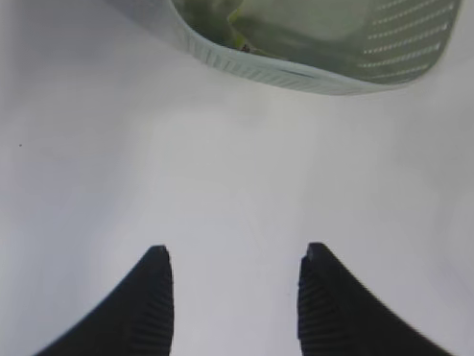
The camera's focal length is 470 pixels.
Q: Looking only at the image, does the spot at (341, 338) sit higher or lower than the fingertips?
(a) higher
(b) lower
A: (b)
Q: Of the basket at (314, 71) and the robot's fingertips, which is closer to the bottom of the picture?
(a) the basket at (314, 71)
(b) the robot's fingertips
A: (b)
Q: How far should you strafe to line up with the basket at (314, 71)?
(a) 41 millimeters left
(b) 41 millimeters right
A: (b)
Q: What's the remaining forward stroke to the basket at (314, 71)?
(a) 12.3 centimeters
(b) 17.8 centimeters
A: (a)
